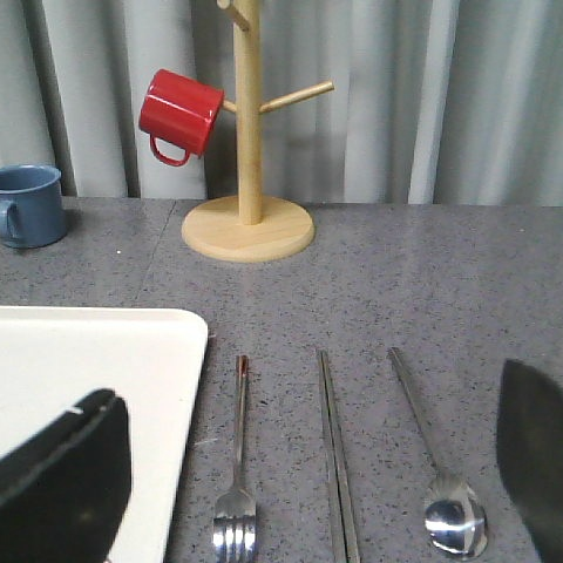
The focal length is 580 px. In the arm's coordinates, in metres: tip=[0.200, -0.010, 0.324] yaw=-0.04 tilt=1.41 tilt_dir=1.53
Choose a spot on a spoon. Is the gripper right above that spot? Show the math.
Spoon: at (454, 513)
Where the gripper would land: below the picture
Error right in the picture ≈ 0.081 m
Error up in the picture ≈ 0.145 m
Picture right, in the arm's axes = (cos(yaw), sin(yaw)) = (cos(-0.04), sin(-0.04)) = (0.999, -0.040)
Picture up, in the arm's axes = (-sin(yaw), cos(yaw)) = (0.040, 0.999)
Move = error right × picture right + error up × picture up = 0.081 × (0.999, -0.040) + 0.145 × (0.040, 0.999) = (0.087, 0.142) m
Target = tip + move = (0.200, -0.010) + (0.087, 0.142) = (0.287, 0.132) m
Length of the move = √(0.087² + 0.142²) = 0.167 m
Lined up (within 0.02 m)? 0.167 ≥ 0.02, so no
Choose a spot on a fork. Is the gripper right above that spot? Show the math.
Fork: at (235, 519)
Where the gripper would land: below the picture
Error right in the picture ≈ -0.048 m
Error up in the picture ≈ 0.135 m
Picture right, in the arm's axes = (cos(yaw), sin(yaw)) = (cos(-0.04), sin(-0.04)) = (0.999, -0.040)
Picture up, in the arm's axes = (-sin(yaw), cos(yaw)) = (0.040, 0.999)
Move = error right × picture right + error up × picture up = -0.048 × (0.999, -0.040) + 0.135 × (0.040, 0.999) = (-0.043, 0.137) m
Target = tip + move = (0.200, -0.010) + (-0.043, 0.137) = (0.157, 0.127) m
Length of the move = √((-0.043)² + 0.137²) = 0.144 m
Lined up (within 0.02 m)? 0.144 ≥ 0.02, so no
